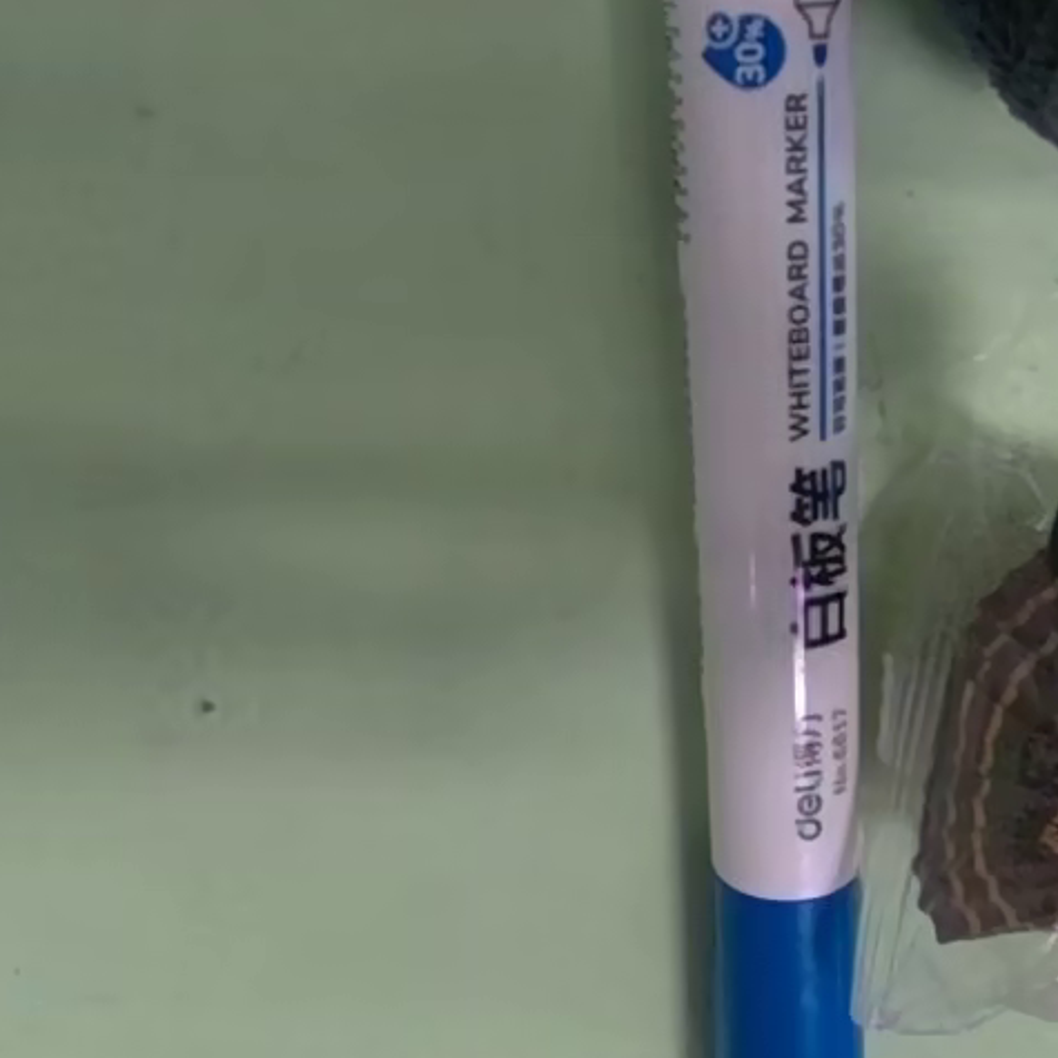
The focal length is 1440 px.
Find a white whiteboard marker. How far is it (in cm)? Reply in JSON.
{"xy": [774, 471], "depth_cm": 13.5}
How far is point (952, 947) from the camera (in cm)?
14.2
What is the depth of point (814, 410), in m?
0.133
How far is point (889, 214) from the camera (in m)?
0.142
